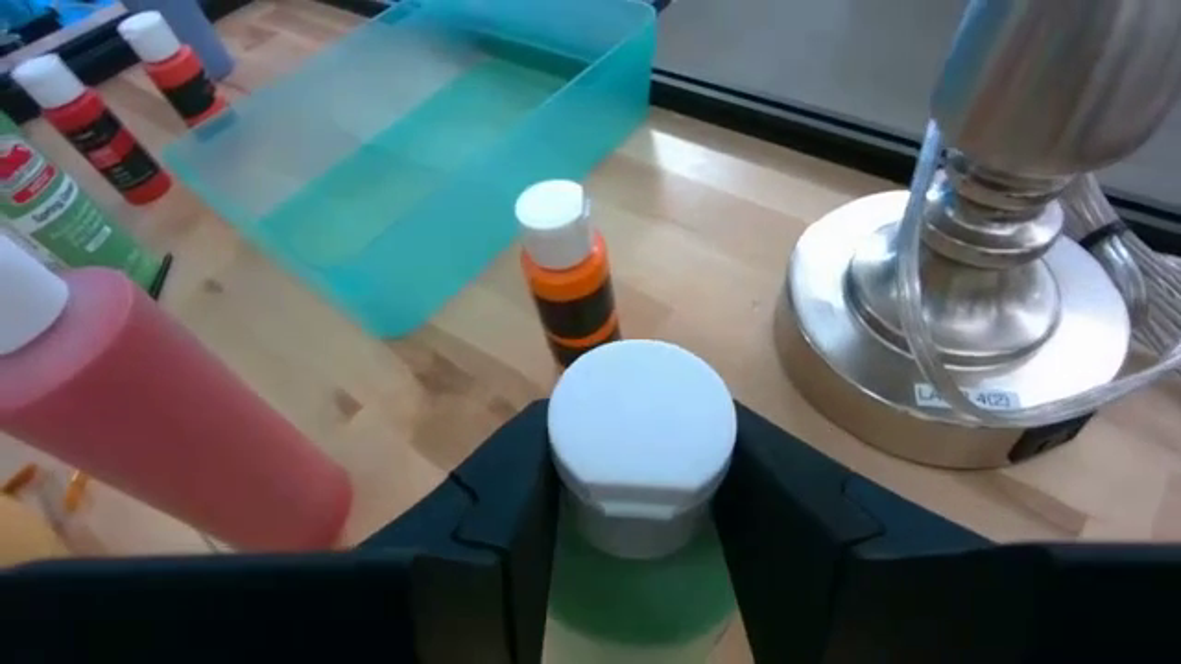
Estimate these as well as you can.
Find the true width of the white cap @ (641, 403). I need it in mm.
25
Roughly how far is the green paint bottle @ (56, 222) from the white cap @ (641, 403) in the actual scene, in mm?
376
Distance from the translucent green tray @ (473, 98) to the pink bottle @ (120, 397), in mm?
339
